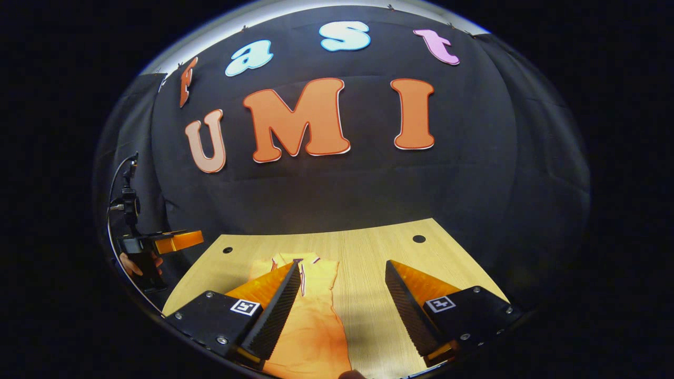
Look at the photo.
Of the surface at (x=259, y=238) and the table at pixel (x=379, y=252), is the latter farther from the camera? Nope.
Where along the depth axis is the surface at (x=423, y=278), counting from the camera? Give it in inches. About 4.0 inches.
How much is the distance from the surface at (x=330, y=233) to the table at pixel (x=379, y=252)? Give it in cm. About 24.6 centimetres.
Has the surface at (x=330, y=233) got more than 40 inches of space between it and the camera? Nope.
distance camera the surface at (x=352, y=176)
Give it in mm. About 597 millimetres.
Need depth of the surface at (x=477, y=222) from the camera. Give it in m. About 0.657 metres.
